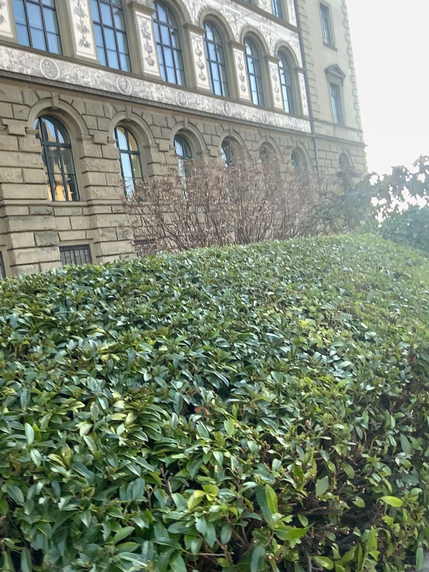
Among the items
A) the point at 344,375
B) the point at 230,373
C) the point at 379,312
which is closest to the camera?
the point at 230,373

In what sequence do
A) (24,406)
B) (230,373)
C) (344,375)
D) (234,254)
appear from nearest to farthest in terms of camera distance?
1. (24,406)
2. (230,373)
3. (344,375)
4. (234,254)

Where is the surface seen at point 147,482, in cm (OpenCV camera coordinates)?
(-19, 59, 138)

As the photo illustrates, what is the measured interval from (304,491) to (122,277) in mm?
1341

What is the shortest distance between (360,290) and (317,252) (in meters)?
0.64

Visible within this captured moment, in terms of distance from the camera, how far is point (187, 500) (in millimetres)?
1285

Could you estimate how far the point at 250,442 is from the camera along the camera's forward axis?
1.56 metres

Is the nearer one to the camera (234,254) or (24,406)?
(24,406)

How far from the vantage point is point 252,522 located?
1.43 m

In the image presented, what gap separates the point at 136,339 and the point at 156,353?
0.10 metres

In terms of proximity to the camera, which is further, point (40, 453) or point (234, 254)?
point (234, 254)

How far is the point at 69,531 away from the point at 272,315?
1.48 meters

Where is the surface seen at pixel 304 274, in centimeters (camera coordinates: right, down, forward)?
(59, -3, 310)

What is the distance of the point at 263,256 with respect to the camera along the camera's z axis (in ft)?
10.5

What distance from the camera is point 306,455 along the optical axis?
5.52 ft

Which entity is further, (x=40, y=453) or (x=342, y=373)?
(x=342, y=373)

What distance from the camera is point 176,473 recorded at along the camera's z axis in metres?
1.42

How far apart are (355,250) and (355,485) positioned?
239 cm

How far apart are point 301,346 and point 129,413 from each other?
0.98m

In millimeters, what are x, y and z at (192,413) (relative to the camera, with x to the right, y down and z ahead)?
(-76, 479, 1700)

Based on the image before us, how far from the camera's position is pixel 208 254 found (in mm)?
3189

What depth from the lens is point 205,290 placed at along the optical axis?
249cm

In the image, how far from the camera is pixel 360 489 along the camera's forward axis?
188 cm
